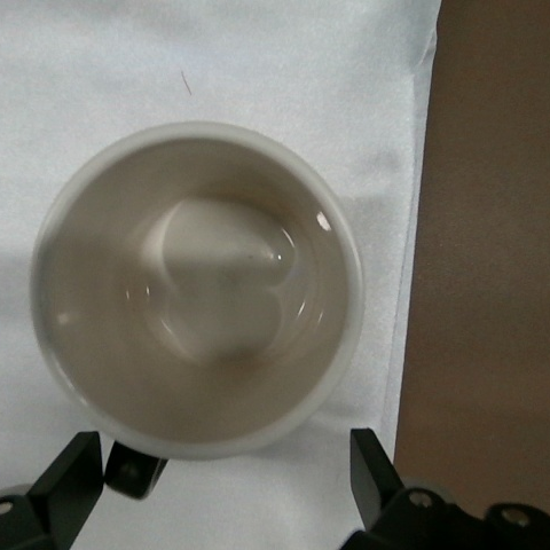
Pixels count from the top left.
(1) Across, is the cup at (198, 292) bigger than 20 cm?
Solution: No
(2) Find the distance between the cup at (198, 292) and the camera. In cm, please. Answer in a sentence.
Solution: The camera is separated from the cup at (198, 292) by 19.7 cm.
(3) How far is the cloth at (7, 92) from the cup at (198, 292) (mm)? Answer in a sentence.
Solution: Taking depth into account, the cloth at (7, 92) and the cup at (198, 292) are 133 mm apart.
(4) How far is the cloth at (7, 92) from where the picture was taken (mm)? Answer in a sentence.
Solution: In camera coordinates, the cloth at (7, 92) has a depth of 208 mm.
